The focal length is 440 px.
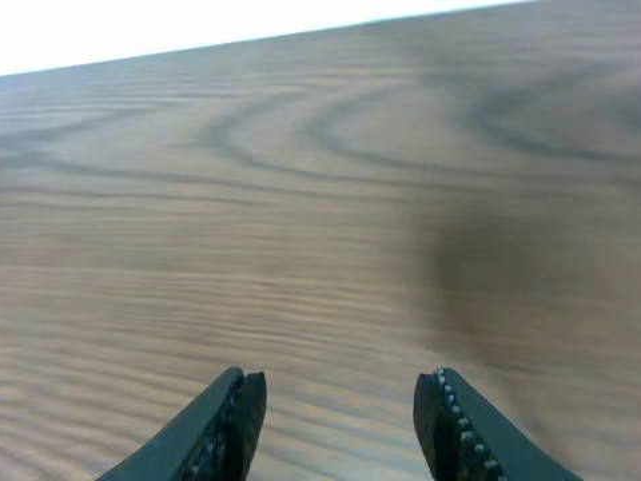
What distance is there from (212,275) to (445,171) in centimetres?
16.8

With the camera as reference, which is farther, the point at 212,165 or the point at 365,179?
the point at 212,165

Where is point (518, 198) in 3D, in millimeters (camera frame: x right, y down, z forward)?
(118, -25, 252)

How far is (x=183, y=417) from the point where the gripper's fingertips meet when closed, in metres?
0.035

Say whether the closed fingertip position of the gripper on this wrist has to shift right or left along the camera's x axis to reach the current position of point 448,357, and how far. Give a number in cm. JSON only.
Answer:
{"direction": "right", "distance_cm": 6.6}

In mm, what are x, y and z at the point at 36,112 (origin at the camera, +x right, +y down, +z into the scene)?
(-270, -122, 423)

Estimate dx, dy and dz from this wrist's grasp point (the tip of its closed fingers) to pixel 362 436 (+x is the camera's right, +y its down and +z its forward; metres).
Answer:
(0.019, 0.071, 0.136)

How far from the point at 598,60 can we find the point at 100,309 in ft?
1.233

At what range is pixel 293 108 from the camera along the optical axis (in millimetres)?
329

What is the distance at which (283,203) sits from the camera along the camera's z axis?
30.0 centimetres

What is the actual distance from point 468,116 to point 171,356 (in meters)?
0.248

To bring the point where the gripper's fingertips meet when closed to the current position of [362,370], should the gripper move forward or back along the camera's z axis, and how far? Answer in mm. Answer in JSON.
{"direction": "forward", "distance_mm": 149}

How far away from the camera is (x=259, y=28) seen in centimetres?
36.2

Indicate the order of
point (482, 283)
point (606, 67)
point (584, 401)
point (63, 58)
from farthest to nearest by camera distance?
point (63, 58)
point (606, 67)
point (482, 283)
point (584, 401)

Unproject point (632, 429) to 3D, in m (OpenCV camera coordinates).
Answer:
(0.147, 0.089, 0.195)

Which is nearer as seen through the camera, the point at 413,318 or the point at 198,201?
the point at 413,318

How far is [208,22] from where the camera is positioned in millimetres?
363

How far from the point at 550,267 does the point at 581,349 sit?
45 mm

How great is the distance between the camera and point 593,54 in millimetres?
271

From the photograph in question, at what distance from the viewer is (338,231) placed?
28.0 cm

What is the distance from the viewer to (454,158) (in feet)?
0.898

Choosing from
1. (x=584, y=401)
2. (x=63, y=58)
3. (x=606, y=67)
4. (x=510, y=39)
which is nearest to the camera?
(x=584, y=401)

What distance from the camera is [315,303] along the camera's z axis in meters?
0.267

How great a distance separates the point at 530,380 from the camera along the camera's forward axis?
0.708 ft

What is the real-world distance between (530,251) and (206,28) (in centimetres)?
31.4

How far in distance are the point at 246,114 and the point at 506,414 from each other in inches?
10.70
